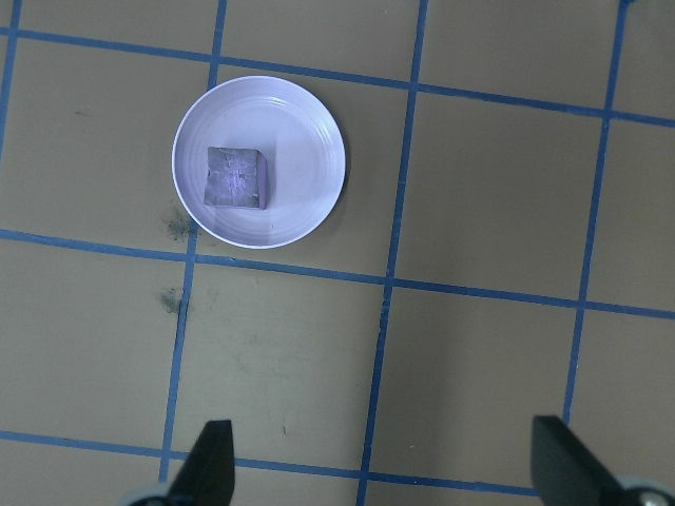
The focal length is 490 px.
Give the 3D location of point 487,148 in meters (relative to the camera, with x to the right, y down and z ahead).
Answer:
(0.176, -0.125, 0.597)

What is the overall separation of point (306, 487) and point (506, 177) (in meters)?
0.449

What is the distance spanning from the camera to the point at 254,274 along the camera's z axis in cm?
58.7

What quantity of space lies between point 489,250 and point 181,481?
1.752 feet

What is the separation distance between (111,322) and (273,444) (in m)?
0.243

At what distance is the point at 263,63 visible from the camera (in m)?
0.586

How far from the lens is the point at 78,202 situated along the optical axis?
1.898 feet

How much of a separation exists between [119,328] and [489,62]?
551 millimetres

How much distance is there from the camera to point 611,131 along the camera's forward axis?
60.2 cm

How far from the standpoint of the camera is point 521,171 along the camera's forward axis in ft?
1.963

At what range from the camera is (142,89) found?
1.906ft

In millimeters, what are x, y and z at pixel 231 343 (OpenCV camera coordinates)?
(-135, 112, 586)

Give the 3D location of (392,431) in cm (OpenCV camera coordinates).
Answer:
(6.0, 22.1, 59.4)

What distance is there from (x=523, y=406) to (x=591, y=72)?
16.58 inches

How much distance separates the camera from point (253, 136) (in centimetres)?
58.3

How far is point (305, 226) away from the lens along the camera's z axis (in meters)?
0.572

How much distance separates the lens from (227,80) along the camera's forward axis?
1.921 ft

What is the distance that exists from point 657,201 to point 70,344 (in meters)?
0.737
